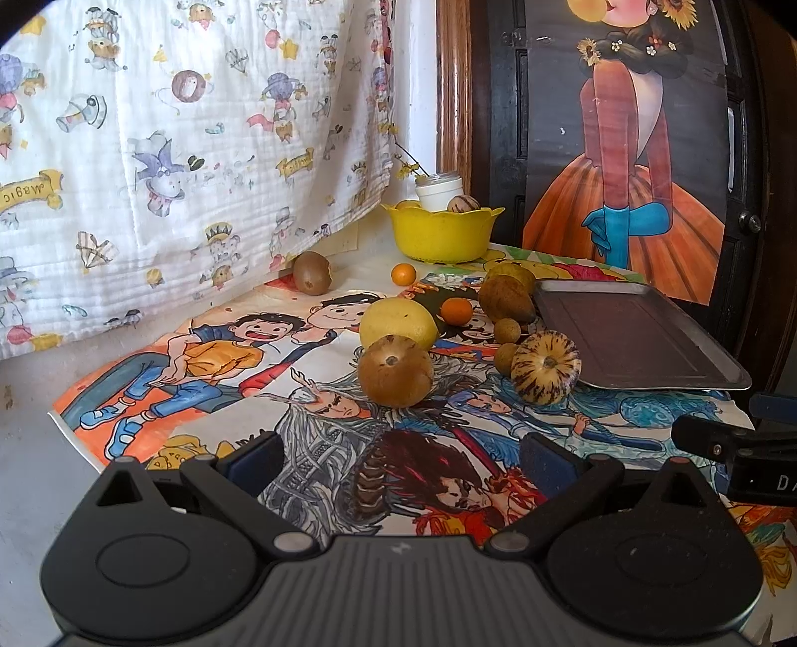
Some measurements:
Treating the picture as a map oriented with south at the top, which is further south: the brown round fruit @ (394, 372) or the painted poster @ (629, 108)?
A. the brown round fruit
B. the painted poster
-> B
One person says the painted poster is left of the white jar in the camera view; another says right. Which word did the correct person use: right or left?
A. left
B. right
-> B
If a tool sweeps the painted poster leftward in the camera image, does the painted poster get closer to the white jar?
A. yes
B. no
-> A
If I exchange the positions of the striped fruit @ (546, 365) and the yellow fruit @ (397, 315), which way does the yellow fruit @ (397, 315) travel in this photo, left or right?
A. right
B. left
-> A
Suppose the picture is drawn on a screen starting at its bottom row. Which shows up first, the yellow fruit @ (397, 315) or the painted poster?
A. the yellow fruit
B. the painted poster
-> A
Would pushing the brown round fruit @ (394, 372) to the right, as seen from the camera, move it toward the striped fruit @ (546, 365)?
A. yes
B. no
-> A
